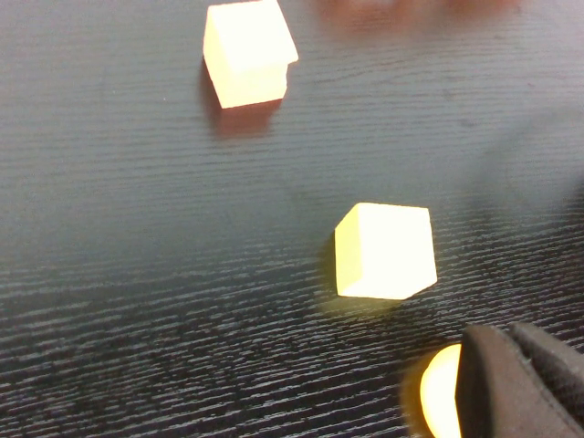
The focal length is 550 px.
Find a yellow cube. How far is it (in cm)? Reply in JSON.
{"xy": [384, 246], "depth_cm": 25.4}
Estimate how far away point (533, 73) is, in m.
0.37
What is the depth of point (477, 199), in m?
0.32
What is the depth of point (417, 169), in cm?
32.2
